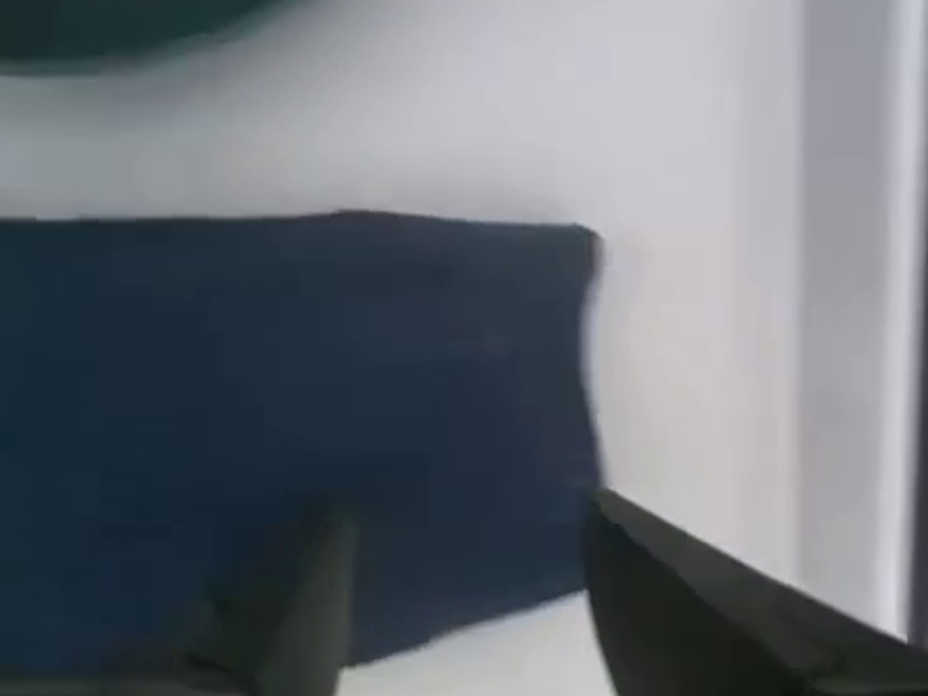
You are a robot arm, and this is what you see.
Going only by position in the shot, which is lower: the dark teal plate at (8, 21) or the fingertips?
the fingertips
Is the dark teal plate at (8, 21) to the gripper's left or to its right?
left
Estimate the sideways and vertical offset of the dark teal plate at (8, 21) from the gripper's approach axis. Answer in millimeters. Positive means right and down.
(-86, -72)
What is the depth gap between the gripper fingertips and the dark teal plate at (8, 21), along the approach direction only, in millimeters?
63
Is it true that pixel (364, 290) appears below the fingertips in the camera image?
no
